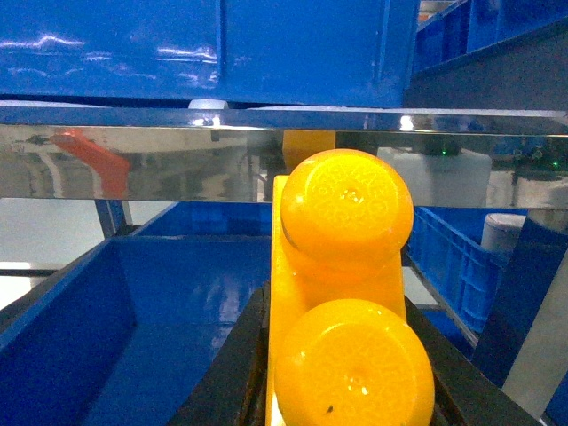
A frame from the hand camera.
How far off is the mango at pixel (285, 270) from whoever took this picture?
can't see any mango

